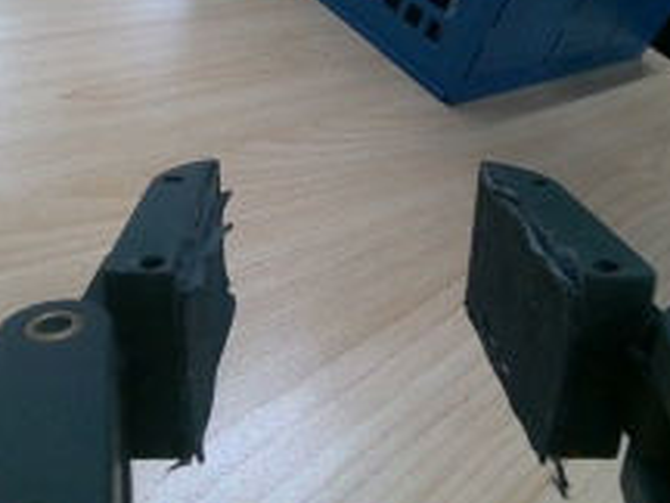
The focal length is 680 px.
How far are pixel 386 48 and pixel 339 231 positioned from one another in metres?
0.166

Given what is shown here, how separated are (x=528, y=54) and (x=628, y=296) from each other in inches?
13.82

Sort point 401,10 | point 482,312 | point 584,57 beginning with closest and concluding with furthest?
point 482,312 < point 401,10 < point 584,57

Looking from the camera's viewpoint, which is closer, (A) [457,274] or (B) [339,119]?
(A) [457,274]

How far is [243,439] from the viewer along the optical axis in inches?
7.82

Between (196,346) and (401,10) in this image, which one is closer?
(196,346)

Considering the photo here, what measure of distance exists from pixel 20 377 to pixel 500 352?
6.7 cm

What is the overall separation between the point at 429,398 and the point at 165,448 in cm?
15.7

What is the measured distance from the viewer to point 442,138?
0.353 meters

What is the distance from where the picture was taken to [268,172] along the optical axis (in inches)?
11.30

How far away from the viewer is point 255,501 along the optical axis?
0.613 feet

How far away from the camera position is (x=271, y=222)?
266mm

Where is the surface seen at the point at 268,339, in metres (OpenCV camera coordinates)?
(-0.023, 0.029, 0.226)

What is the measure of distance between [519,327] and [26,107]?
0.779ft

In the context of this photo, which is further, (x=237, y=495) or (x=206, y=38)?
(x=206, y=38)

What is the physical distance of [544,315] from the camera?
0.087 meters

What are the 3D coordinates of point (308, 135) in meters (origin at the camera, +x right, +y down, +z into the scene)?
(-0.013, -0.055, 0.315)

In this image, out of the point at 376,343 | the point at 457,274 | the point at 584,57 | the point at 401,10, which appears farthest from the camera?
the point at 584,57

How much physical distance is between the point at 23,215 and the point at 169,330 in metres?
0.173

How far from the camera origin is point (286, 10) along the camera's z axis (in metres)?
0.397

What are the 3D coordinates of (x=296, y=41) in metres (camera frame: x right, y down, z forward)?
(-0.022, -0.118, 0.375)

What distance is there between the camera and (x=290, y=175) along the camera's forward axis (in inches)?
11.40

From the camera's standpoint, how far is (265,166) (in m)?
0.289
